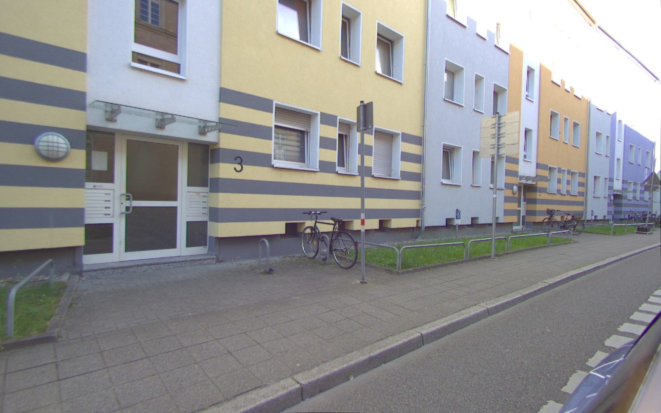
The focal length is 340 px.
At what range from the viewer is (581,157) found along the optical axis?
20.1 m

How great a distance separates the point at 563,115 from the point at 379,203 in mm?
14727

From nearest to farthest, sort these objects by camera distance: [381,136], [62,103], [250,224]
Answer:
[62,103], [250,224], [381,136]

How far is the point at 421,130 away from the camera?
1082cm

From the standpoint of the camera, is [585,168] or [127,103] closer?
[127,103]

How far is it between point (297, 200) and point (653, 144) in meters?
35.7

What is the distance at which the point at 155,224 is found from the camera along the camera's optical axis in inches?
243

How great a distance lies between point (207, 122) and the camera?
631cm

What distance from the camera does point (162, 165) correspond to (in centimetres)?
804

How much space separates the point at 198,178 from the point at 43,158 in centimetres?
243

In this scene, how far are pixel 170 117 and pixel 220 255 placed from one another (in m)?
2.61

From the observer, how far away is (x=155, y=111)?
576 cm

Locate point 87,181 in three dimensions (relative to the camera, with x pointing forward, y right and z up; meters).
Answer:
(5.50, -3.84, 0.33)

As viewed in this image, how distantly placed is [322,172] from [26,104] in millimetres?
5407

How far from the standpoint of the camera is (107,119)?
5347 mm

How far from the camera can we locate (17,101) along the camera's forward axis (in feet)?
15.2

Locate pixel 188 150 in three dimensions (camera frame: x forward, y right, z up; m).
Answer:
(6.50, -2.62, 0.95)

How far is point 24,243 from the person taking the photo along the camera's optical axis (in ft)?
15.4

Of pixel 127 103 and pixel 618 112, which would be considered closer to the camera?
pixel 127 103

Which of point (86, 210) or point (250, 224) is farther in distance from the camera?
point (250, 224)

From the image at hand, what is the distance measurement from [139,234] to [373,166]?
5854mm

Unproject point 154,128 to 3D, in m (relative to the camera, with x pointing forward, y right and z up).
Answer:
(5.82, -2.93, 1.21)

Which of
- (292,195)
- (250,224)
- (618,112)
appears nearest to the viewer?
(250,224)
